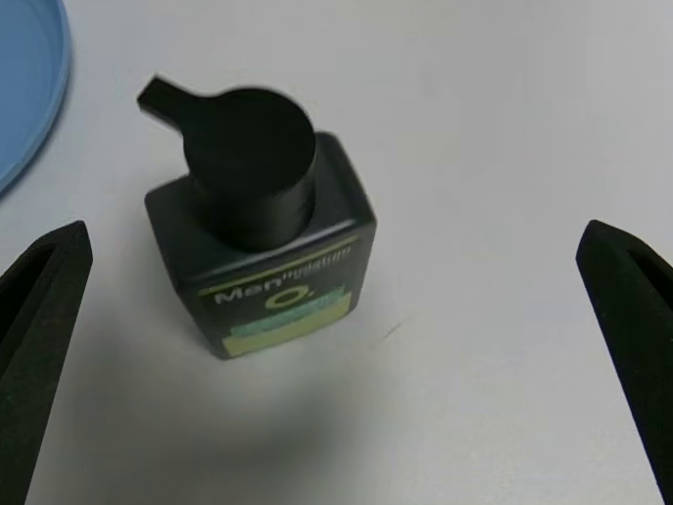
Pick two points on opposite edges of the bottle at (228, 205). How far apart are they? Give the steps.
Physical size ≈ 6.1 cm
Edges: (154, 232), (350, 163)
Size in the image = √((350 - 154)² + (232 - 163)²) = 208 px
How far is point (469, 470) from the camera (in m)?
0.25
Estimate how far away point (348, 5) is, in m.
0.34
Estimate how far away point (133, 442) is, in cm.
26.2
